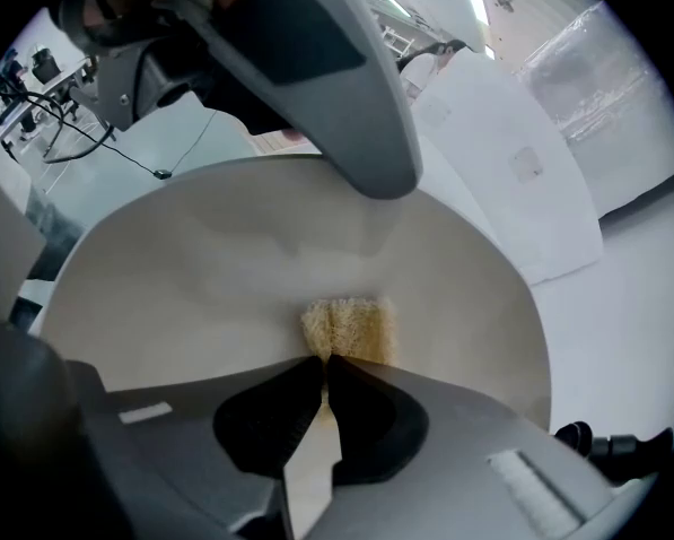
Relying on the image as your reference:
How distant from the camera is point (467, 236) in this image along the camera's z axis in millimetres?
76

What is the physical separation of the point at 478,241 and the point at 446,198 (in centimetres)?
21.0

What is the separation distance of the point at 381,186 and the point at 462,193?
0.325 meters

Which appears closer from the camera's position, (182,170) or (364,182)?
(364,182)

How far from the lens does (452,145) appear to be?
0.912 ft

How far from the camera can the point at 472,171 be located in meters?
0.278

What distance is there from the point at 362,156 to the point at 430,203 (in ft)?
0.153

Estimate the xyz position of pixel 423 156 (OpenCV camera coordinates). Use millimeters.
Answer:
(149, -192, 242)

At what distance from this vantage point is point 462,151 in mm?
272

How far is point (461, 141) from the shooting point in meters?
0.261

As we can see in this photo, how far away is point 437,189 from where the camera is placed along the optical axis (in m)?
0.226

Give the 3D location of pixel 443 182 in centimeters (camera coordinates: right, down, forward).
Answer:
(17.8, -14.6, 24.2)

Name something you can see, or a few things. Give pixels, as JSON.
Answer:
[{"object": "pan", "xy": [194, 292]}, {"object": "brush", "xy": [348, 327]}]

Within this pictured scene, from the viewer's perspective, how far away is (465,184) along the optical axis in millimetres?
292

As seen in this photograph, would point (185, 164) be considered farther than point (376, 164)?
Yes

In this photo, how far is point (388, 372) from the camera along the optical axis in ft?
0.254

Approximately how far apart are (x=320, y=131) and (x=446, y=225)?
7.3 centimetres

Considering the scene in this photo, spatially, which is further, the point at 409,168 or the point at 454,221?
the point at 454,221
